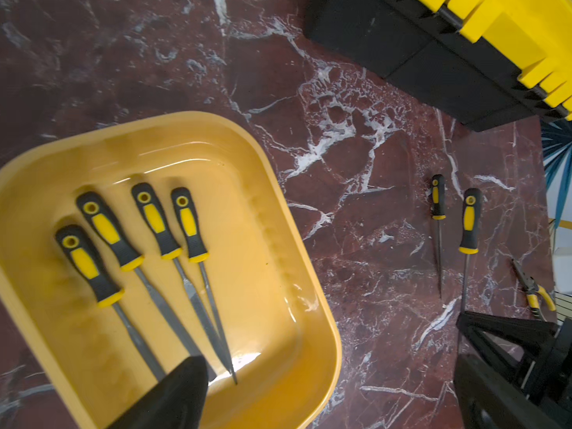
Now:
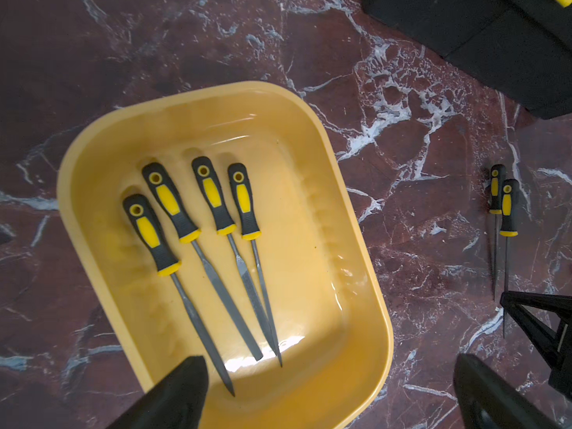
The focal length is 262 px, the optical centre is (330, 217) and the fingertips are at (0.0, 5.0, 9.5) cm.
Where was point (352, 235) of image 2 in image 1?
[296, 251]
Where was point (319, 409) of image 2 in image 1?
[276, 421]
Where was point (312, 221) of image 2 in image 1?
[262, 238]
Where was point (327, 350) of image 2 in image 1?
[283, 363]
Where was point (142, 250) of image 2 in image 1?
[78, 282]
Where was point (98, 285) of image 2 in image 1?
[23, 323]
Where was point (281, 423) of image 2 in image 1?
out of view
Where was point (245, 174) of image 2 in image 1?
[189, 198]
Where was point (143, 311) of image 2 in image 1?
[79, 346]
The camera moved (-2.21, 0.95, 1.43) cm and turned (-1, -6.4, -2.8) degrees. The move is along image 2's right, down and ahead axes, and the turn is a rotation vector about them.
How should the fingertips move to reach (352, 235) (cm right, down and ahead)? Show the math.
Same point in image 1: (296, 251)
Lens distortion: small
Without the rotation = (296, 251) rotated by (1, 6.4, 2.8) degrees = (324, 245)
Parallax in x = 324 - 352 = -28 px
Pixels from centre = 324 - 330 = -6 px
Depth = (focal length · move right - pixels from centre · move ahead) / parallax = (262 · (-2.21) - (-6) · 1.43) / (-28) = (-579.02 - (-8.58)) / (-28) = -570.44 / (-28) = 20.4 cm
Right of the camera = (x - centre x) · depth / focal length = (352 - 330) · 20.4 / 262 = 1.7 cm
Down from the camera = (y - centre y) · depth / focal length = (235 - 217) · 20.4 / 262 = 1.4 cm
Offset = (right, down, depth) - fingertips = (1.7, 1.4, 20.4) - (0.0, 5.0, 9.5) = (1.7, -3.6, 10.9) cm
Would the fingertips close on that exact spot? no
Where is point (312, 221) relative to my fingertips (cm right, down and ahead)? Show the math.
Same point in image 1: (262, 238)
Lens distortion: small
Without the rotation = (262, 238) rotated by (1, 6.4, 2.8) degrees = (292, 230)
Parallax in x = 292 - 312 = -20 px
Pixels from centre = 292 - 330 = -38 px
Depth = (focal length · move right - pixels from centre · move ahead) / parallax = (262 · (-2.21) - (-38) · 1.43) / (-20) = (-579.02 - (-54.34)) / (-20) = -524.68 / (-20) = 26.2 cm
Right of the camera = (x - centre x) · depth / focal length = (312 - 330) · 26.2 / 262 = -1.8 cm
Down from the camera = (y - centre y) · depth / focal length = (221 - 217) · 26.2 / 262 = 0.4 cm
Offset = (right, down, depth) - fingertips = (-1.8, 0.4, 26.2) - (0.0, 5.0, 9.5) = (-1.8, -4.6, 16.7) cm
Would the fingertips close on that exact spot? no
